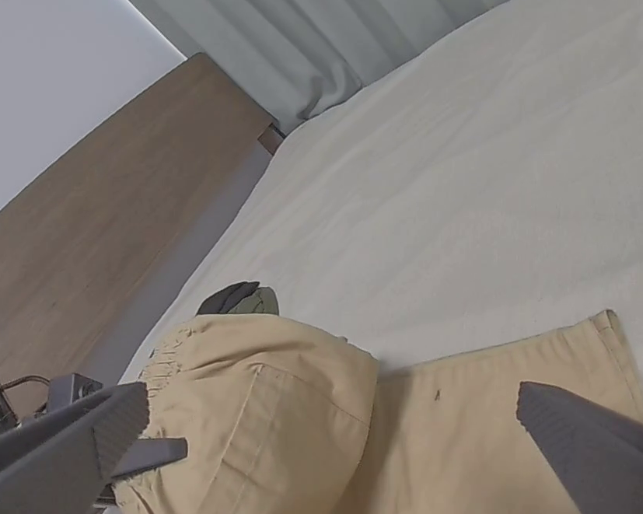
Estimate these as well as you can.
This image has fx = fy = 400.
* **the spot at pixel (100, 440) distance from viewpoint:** 8 centimeters
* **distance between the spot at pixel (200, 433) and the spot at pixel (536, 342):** 23 centimeters
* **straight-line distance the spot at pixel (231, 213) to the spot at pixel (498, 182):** 97 centimeters
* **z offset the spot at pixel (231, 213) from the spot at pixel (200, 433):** 105 centimeters
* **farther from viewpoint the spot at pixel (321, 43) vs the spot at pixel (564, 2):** the spot at pixel (321, 43)
